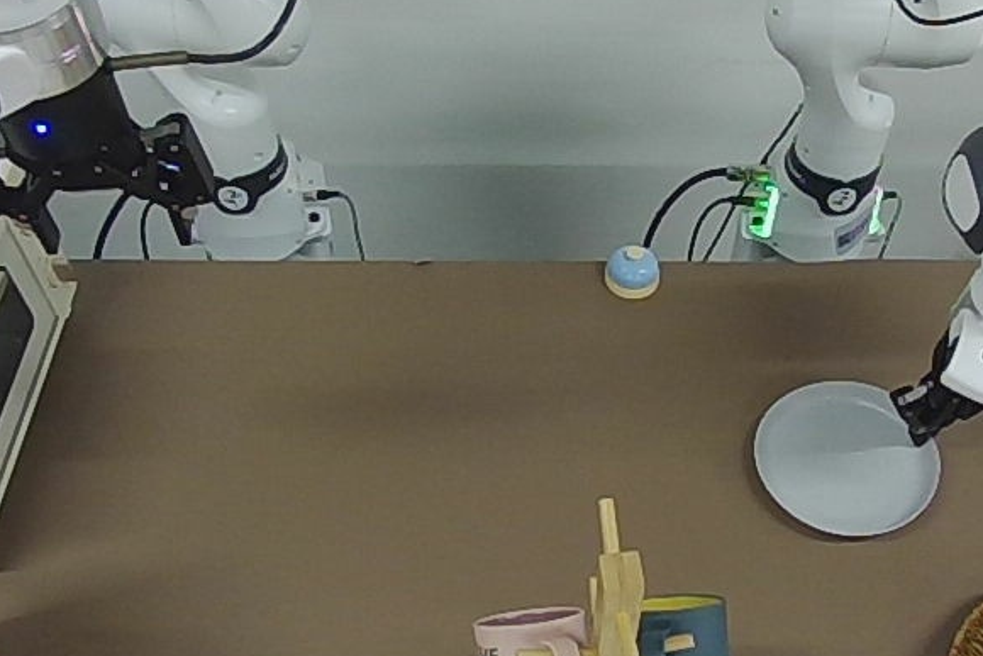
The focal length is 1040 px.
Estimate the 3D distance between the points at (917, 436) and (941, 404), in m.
0.07
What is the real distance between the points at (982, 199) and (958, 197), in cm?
3.8
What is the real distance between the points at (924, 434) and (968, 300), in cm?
20.1
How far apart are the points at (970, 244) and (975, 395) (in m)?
0.13
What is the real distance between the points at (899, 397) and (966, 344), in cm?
12.3
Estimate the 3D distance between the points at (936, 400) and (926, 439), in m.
0.09
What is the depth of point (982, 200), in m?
0.85
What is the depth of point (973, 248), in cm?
87.7
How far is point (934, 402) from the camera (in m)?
1.00
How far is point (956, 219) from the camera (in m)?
0.89
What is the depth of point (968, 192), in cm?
86.7
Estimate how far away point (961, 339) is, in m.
0.89
